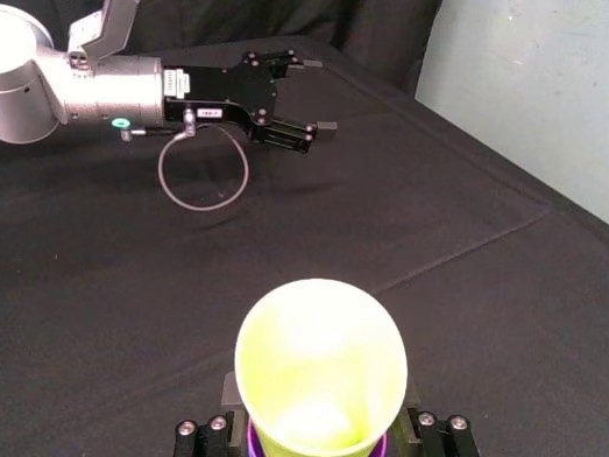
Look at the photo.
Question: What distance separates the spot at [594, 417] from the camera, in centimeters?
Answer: 32.7 cm

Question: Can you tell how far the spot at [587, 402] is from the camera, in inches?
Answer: 13.3 in

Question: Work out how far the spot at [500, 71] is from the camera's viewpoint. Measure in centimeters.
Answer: 87.7 cm

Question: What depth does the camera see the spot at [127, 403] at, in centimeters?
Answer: 30.4 cm

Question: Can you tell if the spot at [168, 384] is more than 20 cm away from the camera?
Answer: Yes

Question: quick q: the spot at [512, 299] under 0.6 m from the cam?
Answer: Yes

